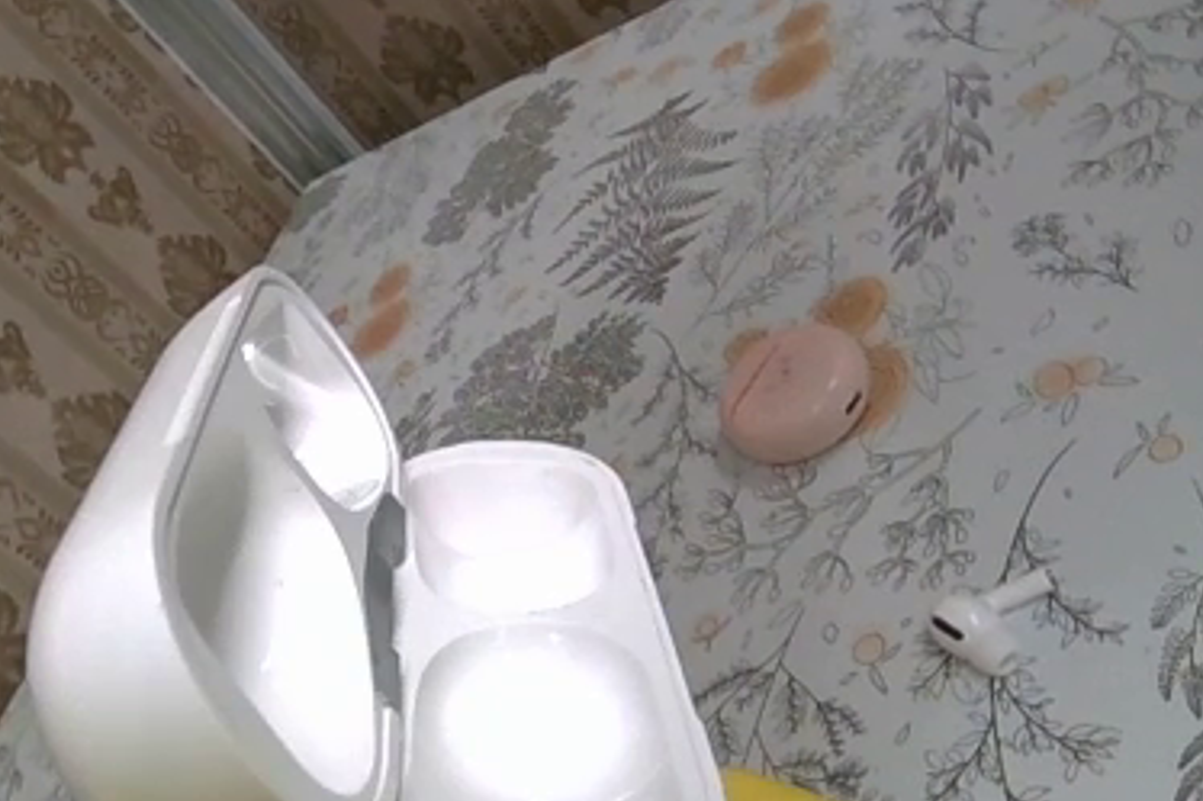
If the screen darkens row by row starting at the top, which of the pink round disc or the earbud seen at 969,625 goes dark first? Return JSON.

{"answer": "the pink round disc"}

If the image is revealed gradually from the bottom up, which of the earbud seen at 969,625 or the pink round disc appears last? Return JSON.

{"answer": "the pink round disc"}

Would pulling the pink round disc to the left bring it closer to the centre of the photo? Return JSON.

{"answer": "yes"}

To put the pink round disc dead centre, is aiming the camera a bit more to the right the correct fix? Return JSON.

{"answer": "yes"}

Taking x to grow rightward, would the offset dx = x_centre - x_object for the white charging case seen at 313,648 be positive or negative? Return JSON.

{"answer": "positive"}

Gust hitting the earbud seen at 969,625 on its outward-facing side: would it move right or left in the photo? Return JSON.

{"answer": "left"}

